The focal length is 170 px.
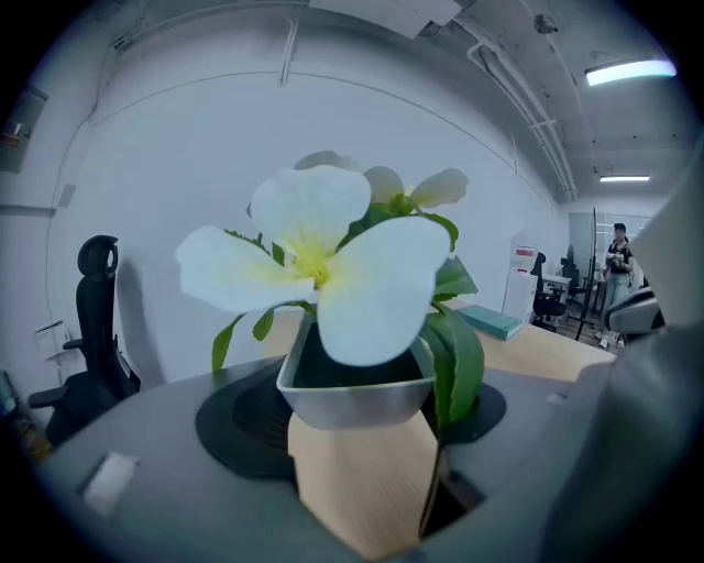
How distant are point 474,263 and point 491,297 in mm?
530

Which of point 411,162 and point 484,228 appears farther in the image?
point 484,228

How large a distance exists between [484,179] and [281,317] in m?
1.84

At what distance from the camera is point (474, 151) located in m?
1.03

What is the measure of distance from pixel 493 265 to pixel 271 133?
6.366ft

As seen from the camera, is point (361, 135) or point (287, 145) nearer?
point (287, 145)

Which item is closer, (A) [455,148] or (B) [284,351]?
(B) [284,351]

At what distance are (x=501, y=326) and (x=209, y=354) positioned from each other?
1315 mm

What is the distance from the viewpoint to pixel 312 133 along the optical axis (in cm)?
65.6

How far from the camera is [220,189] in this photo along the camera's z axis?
57.5cm

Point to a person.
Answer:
(617, 260)

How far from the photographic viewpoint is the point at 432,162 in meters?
0.90

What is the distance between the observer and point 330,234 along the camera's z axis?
0.232 feet

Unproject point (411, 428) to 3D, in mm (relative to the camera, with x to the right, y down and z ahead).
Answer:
(96, 243, 209)

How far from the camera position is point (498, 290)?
4.661ft

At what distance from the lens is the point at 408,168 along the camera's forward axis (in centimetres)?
85.1

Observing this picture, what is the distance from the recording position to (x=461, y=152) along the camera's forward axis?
0.98m

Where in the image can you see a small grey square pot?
[354, 392]

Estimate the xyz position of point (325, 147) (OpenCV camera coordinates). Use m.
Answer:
(-0.139, -0.650, 0.689)
